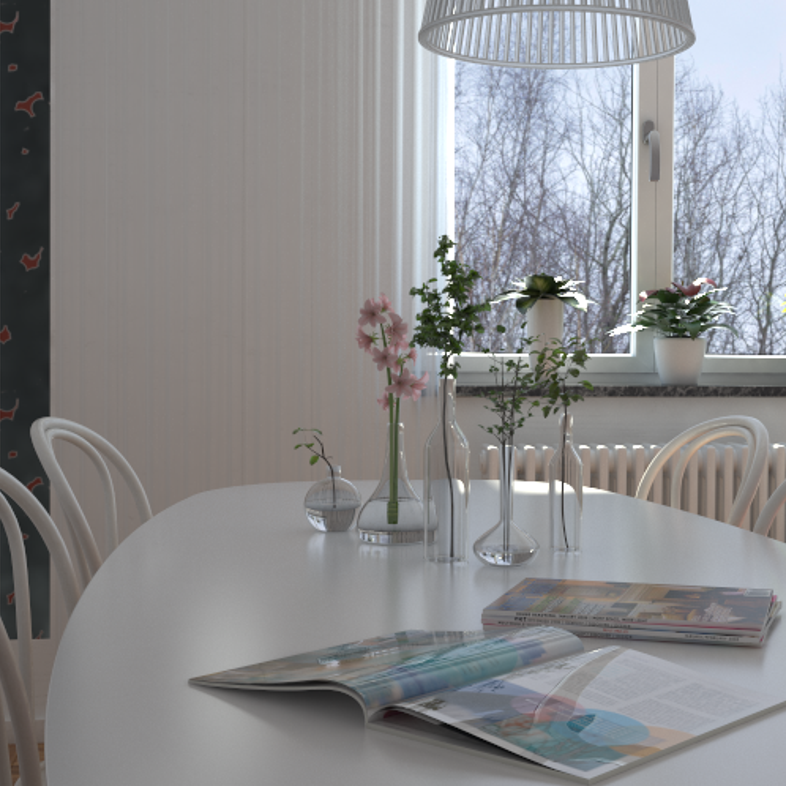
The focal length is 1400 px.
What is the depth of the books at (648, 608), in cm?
141.9
